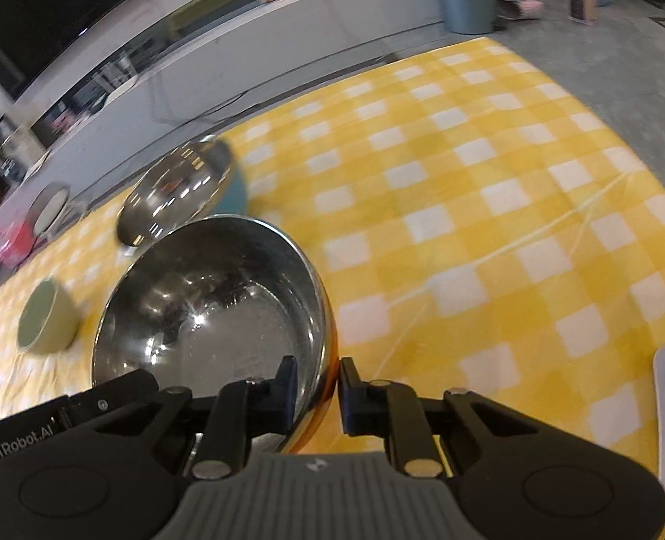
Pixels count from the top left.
The depth at the green bowl at pixel (47, 321) is 28.5 cm.
The spot at (508, 148) lies at roughly 26.7 cm from the camera.
The depth at the spot at (322, 1) is 117.6 cm.
The spot at (56, 144) lies at roughly 148.0 cm from the camera.
The depth of the spot at (437, 127) is 30.7 cm.
From where the picture was taken, the spot at (90, 50) is about 124.0 cm away.
The spot at (360, 341) lies at roughly 22.5 cm from the camera.
